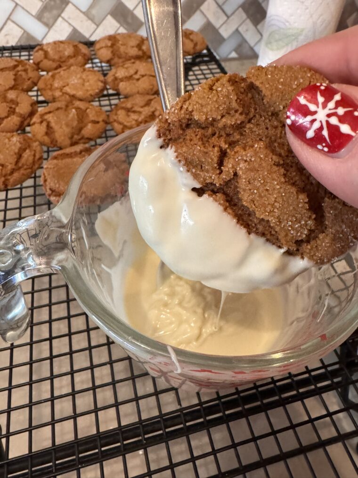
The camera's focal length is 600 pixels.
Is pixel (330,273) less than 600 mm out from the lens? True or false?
True

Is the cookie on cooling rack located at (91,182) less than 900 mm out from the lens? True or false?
True

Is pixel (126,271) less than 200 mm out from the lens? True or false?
False

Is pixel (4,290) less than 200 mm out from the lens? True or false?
False

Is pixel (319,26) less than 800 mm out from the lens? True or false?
True

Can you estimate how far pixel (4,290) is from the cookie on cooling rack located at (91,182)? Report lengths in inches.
4.1 in

